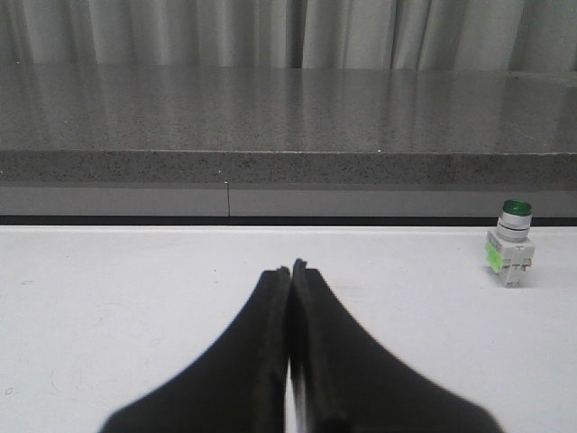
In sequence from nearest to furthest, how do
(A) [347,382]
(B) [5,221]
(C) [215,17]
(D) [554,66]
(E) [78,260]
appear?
1. (A) [347,382]
2. (E) [78,260]
3. (B) [5,221]
4. (C) [215,17]
5. (D) [554,66]

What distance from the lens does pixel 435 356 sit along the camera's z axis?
0.351m

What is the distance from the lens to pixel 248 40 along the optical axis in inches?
42.45

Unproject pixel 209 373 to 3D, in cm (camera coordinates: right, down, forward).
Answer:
(-1.3, 2.8, 7.2)

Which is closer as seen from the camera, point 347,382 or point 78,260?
point 347,382

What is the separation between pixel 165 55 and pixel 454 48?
2.335 feet

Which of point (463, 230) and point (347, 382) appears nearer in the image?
point (347, 382)

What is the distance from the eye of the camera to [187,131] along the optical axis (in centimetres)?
56.8

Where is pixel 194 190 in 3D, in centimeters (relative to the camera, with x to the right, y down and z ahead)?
(-11.3, -0.7, 52.4)

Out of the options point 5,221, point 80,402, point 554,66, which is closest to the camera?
point 80,402

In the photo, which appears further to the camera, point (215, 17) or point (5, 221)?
point (215, 17)

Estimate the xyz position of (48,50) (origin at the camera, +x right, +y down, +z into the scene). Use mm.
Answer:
(-575, -349, 1065)

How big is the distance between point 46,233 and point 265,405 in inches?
20.99

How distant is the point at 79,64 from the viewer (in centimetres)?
106.4

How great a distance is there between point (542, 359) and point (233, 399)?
36.6 centimetres

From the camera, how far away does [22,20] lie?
1.030m

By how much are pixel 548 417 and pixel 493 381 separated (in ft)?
0.132

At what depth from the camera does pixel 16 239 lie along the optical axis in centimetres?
50.5

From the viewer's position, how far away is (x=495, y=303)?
411 millimetres

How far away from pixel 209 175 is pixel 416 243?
250 mm

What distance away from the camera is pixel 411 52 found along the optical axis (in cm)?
107.3

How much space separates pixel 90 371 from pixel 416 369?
0.803 feet

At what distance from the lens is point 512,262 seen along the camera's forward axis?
1.378 feet
